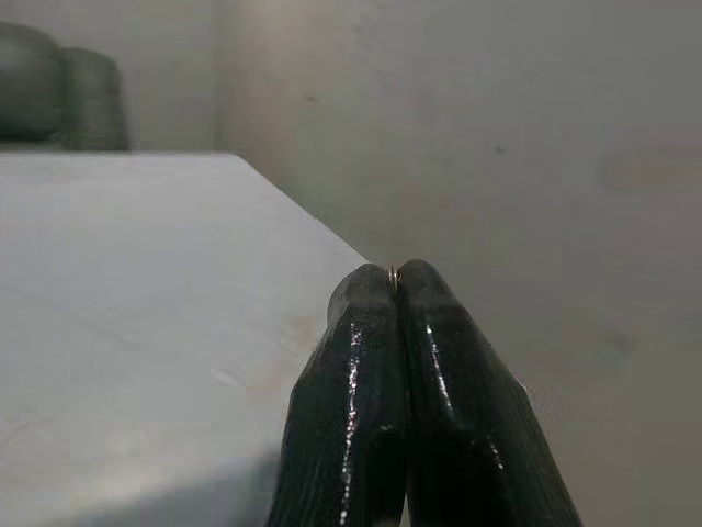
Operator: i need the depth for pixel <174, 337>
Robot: It's roughly 0.307 m from the lens.
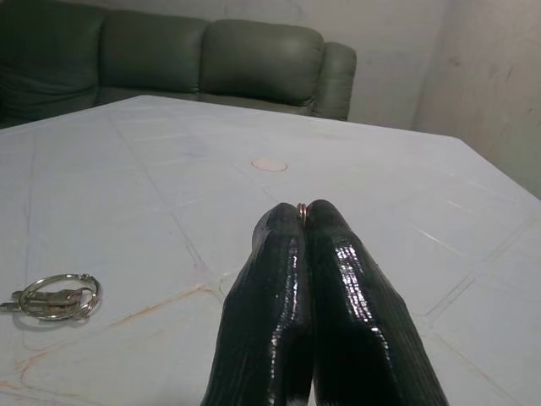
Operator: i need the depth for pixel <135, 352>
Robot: It's roughly 0.179 m from the lens.
